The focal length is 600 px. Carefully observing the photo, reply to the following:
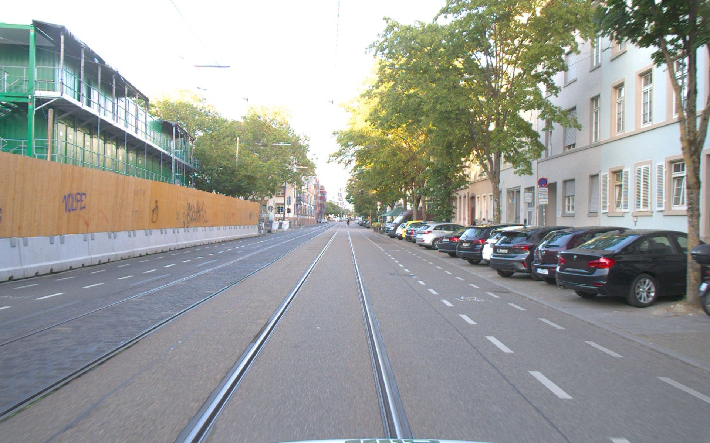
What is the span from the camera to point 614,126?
24506 millimetres

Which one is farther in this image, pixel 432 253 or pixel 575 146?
pixel 432 253

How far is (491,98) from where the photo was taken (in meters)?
26.2

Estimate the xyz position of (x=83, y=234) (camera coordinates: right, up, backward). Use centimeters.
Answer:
(-879, -50, -1889)

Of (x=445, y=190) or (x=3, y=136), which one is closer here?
(x=3, y=136)

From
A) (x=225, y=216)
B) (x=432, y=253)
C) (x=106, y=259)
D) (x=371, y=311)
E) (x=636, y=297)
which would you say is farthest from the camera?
(x=225, y=216)

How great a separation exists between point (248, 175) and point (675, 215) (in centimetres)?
4810

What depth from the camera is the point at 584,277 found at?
12.0 meters

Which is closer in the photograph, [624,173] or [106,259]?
[106,259]

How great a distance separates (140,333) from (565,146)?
85.0 feet

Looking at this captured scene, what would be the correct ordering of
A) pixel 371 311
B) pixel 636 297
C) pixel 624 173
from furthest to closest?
pixel 624 173
pixel 636 297
pixel 371 311

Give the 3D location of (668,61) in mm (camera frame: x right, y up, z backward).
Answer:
(5658, 2742, -10996)

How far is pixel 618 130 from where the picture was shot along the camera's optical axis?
2447 centimetres

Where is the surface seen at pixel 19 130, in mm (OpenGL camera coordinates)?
(-15089, 3682, -26413)

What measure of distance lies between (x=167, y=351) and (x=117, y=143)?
32.2 metres

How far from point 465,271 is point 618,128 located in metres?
9.41

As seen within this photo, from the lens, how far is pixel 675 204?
20.1m

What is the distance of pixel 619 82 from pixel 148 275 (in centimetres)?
1906

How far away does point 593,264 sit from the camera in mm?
11892

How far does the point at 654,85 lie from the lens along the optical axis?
833 inches

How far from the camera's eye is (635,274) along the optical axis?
38.2 ft

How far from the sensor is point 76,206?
60.1 ft

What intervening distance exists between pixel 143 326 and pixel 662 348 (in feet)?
23.7
